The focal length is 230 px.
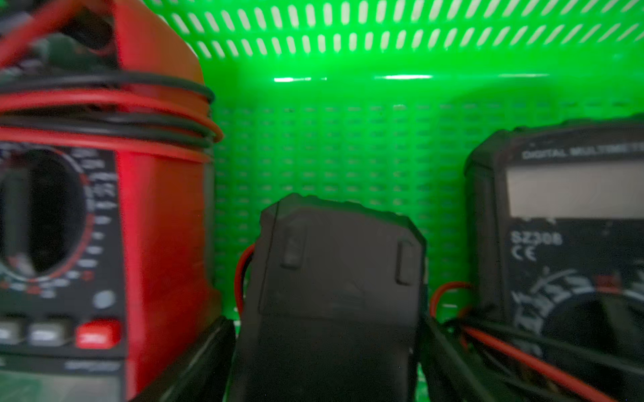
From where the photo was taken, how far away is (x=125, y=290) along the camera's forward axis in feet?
0.244

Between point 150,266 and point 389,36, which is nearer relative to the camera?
point 150,266

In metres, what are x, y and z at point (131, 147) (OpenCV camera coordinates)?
(-0.062, -0.015, 0.072)

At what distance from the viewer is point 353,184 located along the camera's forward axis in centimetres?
14.1

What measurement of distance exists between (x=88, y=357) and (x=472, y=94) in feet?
0.682

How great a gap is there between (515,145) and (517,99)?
0.058 meters

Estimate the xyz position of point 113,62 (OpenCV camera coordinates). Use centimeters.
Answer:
(-7.3, -4.4, 7.8)

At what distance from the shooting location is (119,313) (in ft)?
0.244

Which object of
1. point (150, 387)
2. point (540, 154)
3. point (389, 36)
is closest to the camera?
point (150, 387)

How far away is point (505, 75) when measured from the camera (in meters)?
0.136

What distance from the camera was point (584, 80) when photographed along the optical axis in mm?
131

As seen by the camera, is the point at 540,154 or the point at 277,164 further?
the point at 277,164

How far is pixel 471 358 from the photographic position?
7.1cm

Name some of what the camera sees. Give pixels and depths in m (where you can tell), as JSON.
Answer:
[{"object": "leads", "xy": [240, 279]}, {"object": "red meter", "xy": [157, 209], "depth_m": 0.080}]

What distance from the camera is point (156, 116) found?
0.077m

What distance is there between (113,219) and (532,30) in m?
0.203

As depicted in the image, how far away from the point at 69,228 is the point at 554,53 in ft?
0.771

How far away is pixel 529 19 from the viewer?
0.111 m
